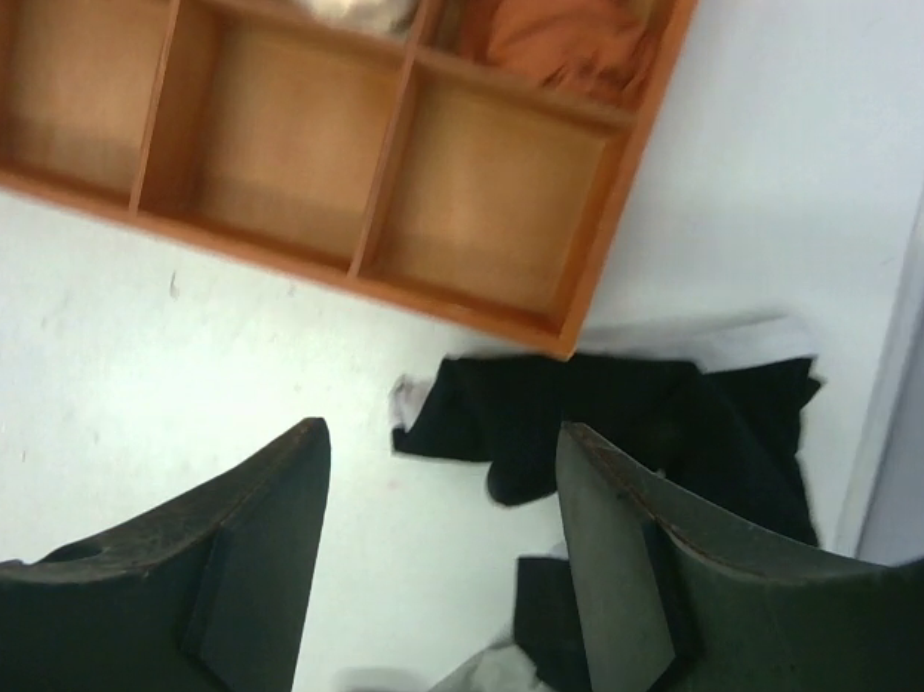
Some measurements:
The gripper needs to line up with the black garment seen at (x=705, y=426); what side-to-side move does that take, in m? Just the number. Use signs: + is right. 0.103
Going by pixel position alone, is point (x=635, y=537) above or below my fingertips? below
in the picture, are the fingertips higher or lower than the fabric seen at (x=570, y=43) lower
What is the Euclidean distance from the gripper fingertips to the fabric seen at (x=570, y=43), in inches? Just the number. 6.3
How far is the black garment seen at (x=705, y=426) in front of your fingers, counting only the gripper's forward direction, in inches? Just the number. 2.3
